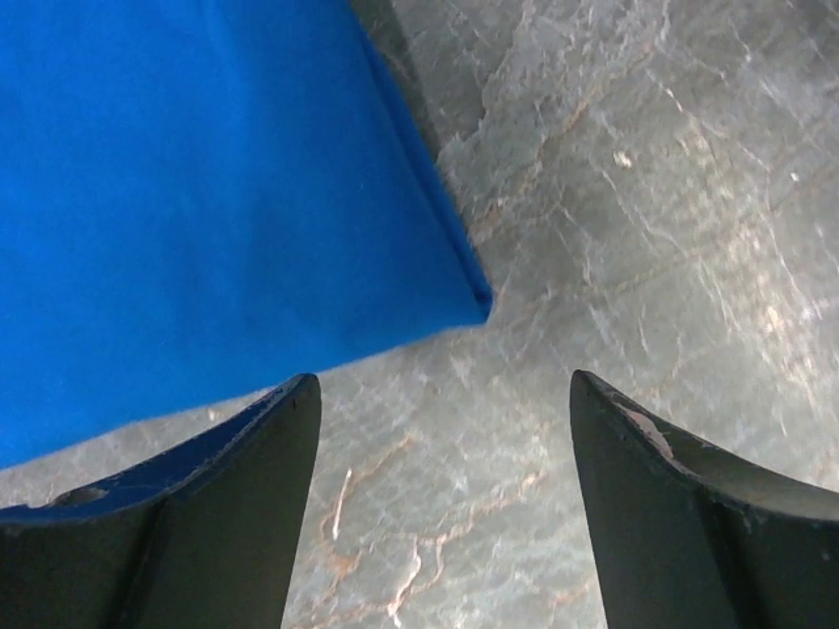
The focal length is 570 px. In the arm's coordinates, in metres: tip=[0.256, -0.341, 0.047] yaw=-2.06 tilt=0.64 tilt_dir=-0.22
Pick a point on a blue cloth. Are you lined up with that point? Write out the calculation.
Blue cloth: at (176, 236)
Going straight down, the gripper lands at: (465, 343)
Gap right in the image ≈ -0.081 m
Gap up in the image ≈ 0.036 m
Image right, in the arm's axes = (cos(yaw), sin(yaw)) = (cos(-2.06), sin(-2.06)) = (-0.470, -0.883)
Image up, in the arm's axes = (-sin(yaw), cos(yaw)) = (0.883, -0.470)
Move = gap right × image right + gap up × image up = -0.081 × (-0.470, -0.883) + 0.036 × (0.883, -0.470) = (0.070, 0.055) m
Goal = tip + move = (0.256, -0.341) + (0.070, 0.055) = (0.326, -0.286) m
Distance to move = √(0.070² + 0.055²) = 0.089 m
Lined up (within 0.02 m)? 0.089 ≥ 0.02, so no
